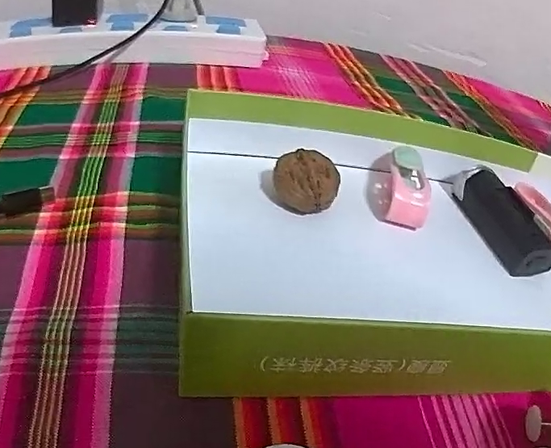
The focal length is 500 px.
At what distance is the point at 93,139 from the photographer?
0.836 ft

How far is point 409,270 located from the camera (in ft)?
0.67

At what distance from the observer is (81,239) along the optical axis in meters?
0.19

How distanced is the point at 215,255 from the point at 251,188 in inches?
2.04

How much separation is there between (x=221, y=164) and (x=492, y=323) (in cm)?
14.4

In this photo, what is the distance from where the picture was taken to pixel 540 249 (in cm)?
21.2

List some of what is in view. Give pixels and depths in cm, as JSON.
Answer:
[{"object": "green box", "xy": [406, 362], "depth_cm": 13.7}, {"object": "walnut", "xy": [306, 187], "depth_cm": 21.0}, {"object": "power strip", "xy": [125, 24], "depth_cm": 36.1}]

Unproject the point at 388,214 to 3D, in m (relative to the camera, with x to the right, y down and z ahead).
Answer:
(0.051, -0.006, 0.222)

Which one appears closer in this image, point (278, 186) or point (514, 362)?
point (514, 362)

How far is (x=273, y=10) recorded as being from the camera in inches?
20.67

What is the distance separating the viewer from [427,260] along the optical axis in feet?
0.70

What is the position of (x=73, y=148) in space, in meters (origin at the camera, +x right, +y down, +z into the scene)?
(-0.104, -0.044, 0.244)

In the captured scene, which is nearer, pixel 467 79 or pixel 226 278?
pixel 226 278

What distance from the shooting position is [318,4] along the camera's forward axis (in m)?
0.53

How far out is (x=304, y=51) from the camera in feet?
1.51

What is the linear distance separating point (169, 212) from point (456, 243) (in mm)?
133

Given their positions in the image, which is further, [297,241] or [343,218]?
[343,218]

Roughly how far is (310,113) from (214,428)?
6.40 inches
